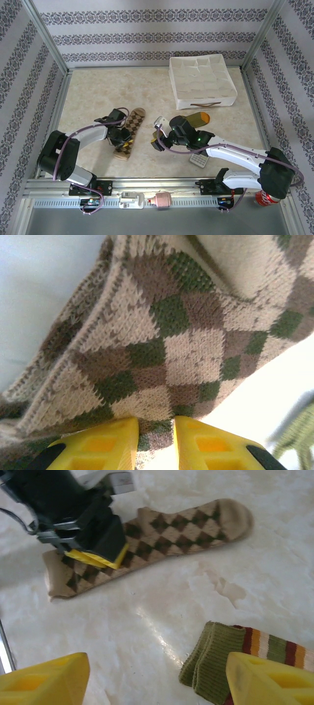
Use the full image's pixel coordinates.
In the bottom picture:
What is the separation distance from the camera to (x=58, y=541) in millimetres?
205

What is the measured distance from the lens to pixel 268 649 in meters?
0.201

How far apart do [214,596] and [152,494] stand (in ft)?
0.705

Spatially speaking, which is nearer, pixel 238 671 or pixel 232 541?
pixel 238 671

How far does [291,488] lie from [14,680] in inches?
15.88

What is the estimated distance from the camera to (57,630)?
0.838 ft

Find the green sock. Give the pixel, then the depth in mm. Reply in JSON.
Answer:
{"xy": [213, 653], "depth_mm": 196}

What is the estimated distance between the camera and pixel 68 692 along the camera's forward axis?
0.229ft

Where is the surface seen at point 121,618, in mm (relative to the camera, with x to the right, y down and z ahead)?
(-45, 38, 250)

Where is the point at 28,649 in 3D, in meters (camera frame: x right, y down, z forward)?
(-0.168, 0.078, 0.249)

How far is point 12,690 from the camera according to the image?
0.061 m

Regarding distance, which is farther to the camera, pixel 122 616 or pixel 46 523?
pixel 122 616

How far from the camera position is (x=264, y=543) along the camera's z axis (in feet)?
0.881

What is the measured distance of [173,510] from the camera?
317 millimetres

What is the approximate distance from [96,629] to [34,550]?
0.618 feet

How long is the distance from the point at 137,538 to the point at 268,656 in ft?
0.719

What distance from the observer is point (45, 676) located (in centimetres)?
6.8

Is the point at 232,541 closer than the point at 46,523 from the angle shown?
No
